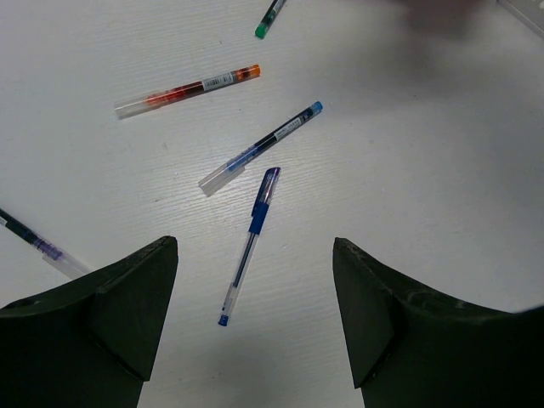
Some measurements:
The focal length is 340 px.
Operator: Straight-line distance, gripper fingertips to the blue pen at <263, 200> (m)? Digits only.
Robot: 0.159
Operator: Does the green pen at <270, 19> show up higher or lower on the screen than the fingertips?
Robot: higher
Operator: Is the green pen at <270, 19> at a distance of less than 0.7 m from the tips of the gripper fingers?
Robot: yes
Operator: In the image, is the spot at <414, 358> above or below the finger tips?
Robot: below
